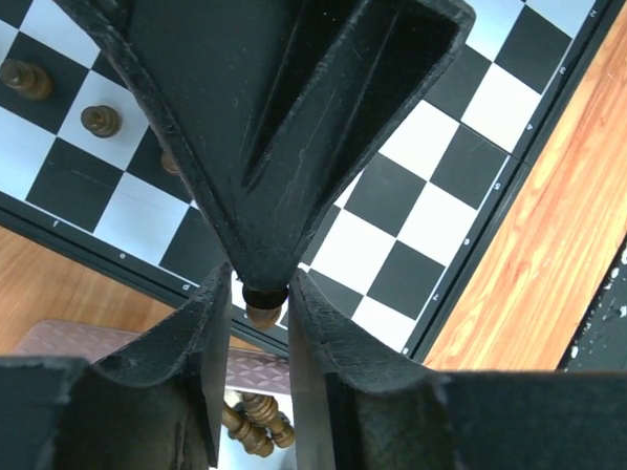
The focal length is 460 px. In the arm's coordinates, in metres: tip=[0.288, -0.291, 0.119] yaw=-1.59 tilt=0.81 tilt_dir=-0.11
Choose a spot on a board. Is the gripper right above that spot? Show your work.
Board: at (461, 187)
Where the gripper would land: (240, 237)
Error right in the picture ≈ 0.120 m
Error up in the picture ≈ 0.030 m
Picture right, in the arm's axes = (cos(yaw), sin(yaw)) = (cos(-1.59), sin(-1.59)) = (-0.019, -1.000)
Picture up, in the arm's axes = (-sin(yaw), cos(yaw)) = (1.000, -0.019)
Move = error right * picture right + error up * picture up = 0.120 * (-0.019, -1.000) + 0.030 * (1.000, -0.019) = (0.028, -0.121) m
Target = tip + move = (0.288, -0.291) + (0.028, -0.121) = (0.316, -0.412) m
Distance to move = sqrt(0.028^2 + (-0.121)^2) = 0.124 m
Lined up (within 0.02 m)? 0.124 >= 0.02, so no
